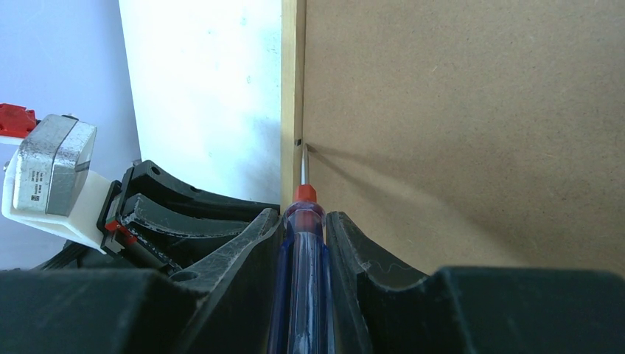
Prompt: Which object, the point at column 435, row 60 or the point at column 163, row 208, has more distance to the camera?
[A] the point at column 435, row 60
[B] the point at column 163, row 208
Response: B

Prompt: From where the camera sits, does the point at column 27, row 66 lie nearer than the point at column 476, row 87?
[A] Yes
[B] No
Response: B

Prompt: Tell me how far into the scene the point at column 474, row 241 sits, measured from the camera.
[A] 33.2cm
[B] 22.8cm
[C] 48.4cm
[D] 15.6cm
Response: D

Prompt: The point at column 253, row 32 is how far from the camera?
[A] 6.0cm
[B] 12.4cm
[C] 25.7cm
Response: C

